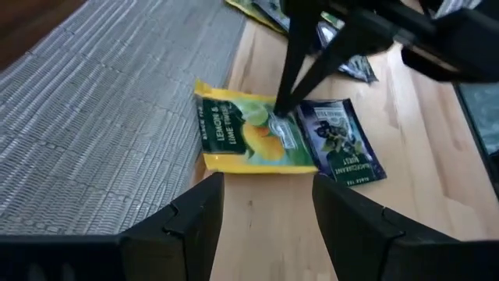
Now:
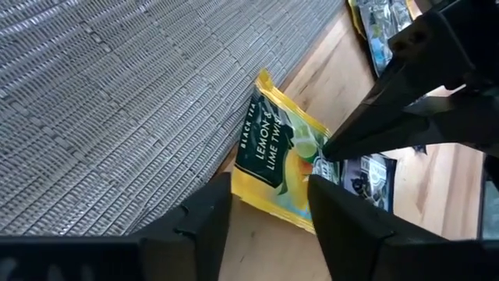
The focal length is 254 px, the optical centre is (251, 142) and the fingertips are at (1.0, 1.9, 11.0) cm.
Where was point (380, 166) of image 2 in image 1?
[336, 109]
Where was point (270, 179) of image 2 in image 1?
[236, 150]
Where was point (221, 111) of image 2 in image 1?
[181, 122]
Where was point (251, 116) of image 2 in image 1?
[202, 116]
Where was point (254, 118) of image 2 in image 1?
[205, 116]
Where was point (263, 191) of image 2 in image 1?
[235, 160]
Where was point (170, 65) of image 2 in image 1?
[132, 109]
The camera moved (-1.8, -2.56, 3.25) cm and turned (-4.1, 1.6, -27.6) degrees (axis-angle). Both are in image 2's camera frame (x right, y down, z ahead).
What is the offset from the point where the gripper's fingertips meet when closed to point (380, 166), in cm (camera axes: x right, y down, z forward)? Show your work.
Match in image 1: (336, 109)
Lens distortion: small
Corrected for the turn = (336, 109) rotated by (4.1, -1.6, 27.6) degrees = (339, 133)
Disparity in x = 339 - 380 = -41 px
Pixels from centre = 339 - 251 = 88 px
Depth = (focal length * move right - pixels from centre * move ahead) / disparity = (254 * (-1.8) - 88 * 3.25) / (-41) = (-457.2 - 286) / (-41) = -743.2 / (-41) = 18.1 cm
Right of the camera = (x - centre x) * depth / focal length = (380 - 251) * 18.1 / 254 = 9.2 cm
Down from the camera = (y - centre y) * depth / focal length = (166 - 142) * 18.1 / 254 = 1.7 cm
Offset = (right, down, depth) - fingertips = (9.2, 1.7, 18.1) - (1.0, 1.9, 11.0) = (8.2, -0.2, 7.1) cm
Between the fingers? no
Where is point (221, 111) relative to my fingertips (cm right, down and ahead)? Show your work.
Match in image 1: (181, 122)
Lens distortion: small
Corrected for the turn = (181, 122) rotated by (4.1, -1.6, 27.6) degrees = (195, 71)
Disparity in y = 71 - 111 = -40 px
Pixels from centre = 71 - 142 = -71 px
Depth = (focal length * move down - pixels from centre * move ahead) / disparity = (254 * (-2.56) - (-71) * 3.25) / (-40) = (-650.24 - (-230.75)) / (-40) = -419.49 / (-40) = 10.5 cm
Right of the camera = (x - centre x) * depth / focal length = (221 - 251) * 10.5 / 254 = -1.2 cm
Down from the camera = (y - centre y) * depth / focal length = (111 - 142) * 10.5 / 254 = -1.3 cm
Offset = (right, down, depth) - fingertips = (-1.2, -1.3, 10.5) - (1.0, 1.9, 11.0) = (-2.2, -3.2, -0.5) cm
Between the fingers? no
